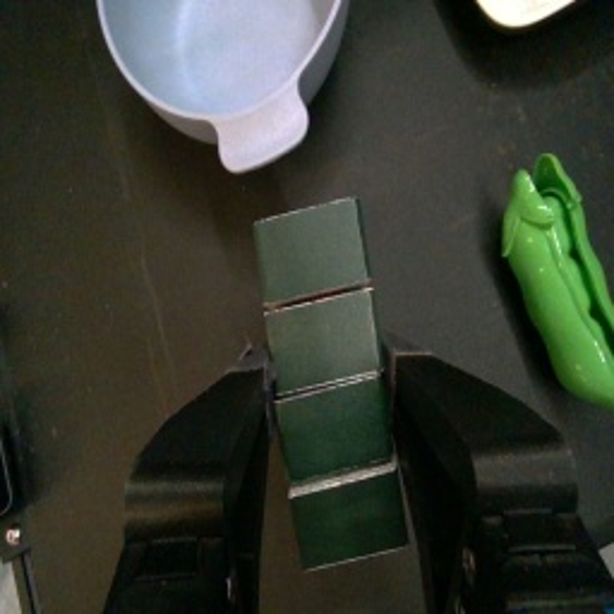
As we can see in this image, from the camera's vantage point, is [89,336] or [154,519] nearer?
[154,519]

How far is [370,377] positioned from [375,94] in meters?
0.140

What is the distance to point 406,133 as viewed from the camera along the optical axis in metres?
0.197

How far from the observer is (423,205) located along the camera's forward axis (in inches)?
7.54

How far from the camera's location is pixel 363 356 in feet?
0.350

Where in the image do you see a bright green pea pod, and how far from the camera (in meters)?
(560, 269), 0.162 meters

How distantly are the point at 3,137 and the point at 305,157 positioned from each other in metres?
0.188

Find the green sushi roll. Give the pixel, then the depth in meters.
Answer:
(320, 289), 0.107 meters

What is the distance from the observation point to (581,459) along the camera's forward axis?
0.551 feet

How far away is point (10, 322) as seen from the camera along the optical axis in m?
0.212

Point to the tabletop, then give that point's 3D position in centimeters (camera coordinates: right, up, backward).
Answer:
(121, 289), at (-10.3, 0.7, -20.6)

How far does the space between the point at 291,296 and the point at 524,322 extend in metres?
0.129

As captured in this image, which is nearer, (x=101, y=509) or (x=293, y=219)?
(x=293, y=219)

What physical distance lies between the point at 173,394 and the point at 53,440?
7.0 cm

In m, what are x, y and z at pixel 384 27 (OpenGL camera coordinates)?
(0.042, 0.115, -0.207)

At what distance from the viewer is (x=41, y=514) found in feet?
0.643

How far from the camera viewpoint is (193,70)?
213mm

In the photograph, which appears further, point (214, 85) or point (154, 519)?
point (214, 85)

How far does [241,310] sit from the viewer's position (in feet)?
0.644

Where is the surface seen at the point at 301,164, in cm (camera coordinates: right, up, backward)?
(-0.4, 5.7, -20.2)
